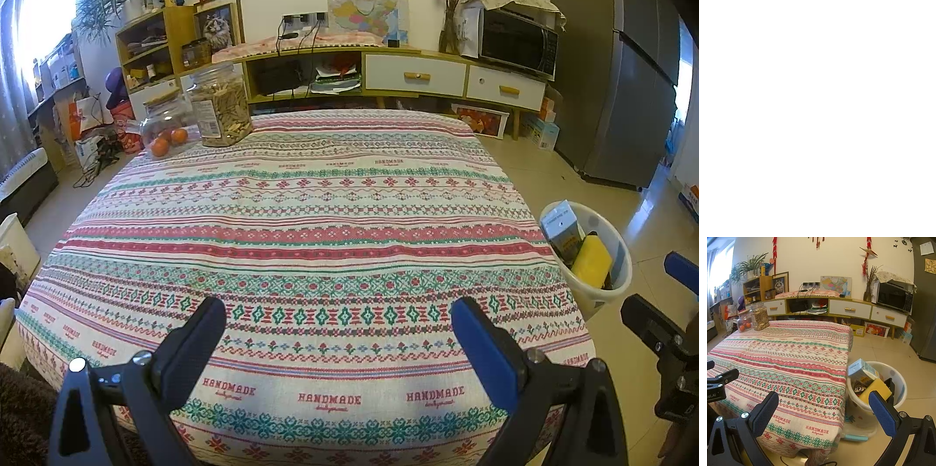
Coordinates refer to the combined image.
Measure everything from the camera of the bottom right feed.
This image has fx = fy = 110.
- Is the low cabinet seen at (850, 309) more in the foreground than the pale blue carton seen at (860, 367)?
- No
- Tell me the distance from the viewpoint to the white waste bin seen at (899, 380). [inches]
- Roughly 10.4 in
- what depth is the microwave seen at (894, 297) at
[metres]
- Roughly 0.864 m
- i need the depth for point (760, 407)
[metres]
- Roughly 0.068 m
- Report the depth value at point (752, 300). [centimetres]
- Roughly 127.6 cm
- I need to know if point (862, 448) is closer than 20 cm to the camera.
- No
